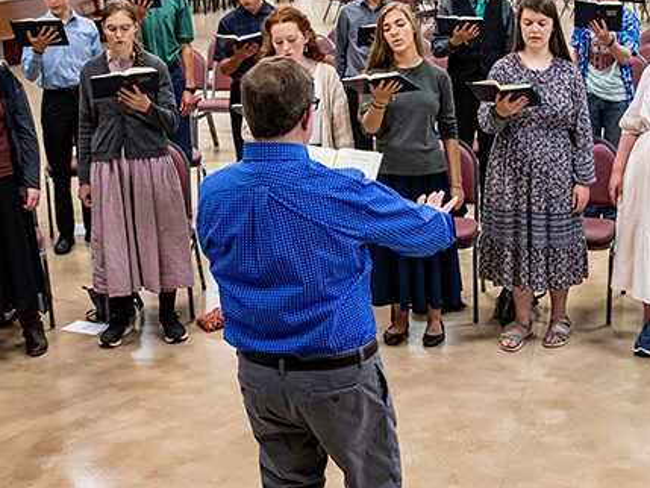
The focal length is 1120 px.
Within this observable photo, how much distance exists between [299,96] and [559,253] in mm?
2623

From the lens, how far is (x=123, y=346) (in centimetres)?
579

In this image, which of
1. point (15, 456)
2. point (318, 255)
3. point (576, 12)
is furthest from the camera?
point (576, 12)

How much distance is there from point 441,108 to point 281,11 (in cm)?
86

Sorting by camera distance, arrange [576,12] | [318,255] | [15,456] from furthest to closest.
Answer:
[576,12] → [15,456] → [318,255]

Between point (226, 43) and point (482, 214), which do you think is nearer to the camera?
point (482, 214)

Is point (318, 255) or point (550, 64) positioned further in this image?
point (550, 64)

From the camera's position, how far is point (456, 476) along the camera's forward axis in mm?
4247

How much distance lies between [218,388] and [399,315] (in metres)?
0.97

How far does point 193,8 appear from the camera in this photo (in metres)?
20.3

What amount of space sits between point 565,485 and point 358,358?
60.2 inches

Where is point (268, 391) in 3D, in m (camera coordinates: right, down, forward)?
(-0.14, 0.38, 2.99)

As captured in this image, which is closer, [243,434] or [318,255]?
[318,255]

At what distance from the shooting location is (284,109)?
2.83 m

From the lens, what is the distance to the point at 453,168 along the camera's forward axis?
5.19 m

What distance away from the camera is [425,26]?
1444 cm

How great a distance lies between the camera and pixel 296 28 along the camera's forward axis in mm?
5140

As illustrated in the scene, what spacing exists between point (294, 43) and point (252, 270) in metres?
2.43

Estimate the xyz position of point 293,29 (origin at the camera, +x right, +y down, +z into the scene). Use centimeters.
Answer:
(-14, -97, 512)

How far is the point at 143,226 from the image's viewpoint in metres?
5.56

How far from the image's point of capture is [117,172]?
5447 millimetres

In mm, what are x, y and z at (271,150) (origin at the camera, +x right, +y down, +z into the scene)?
(-130, -235, 2871)

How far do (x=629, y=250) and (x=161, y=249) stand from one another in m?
2.26
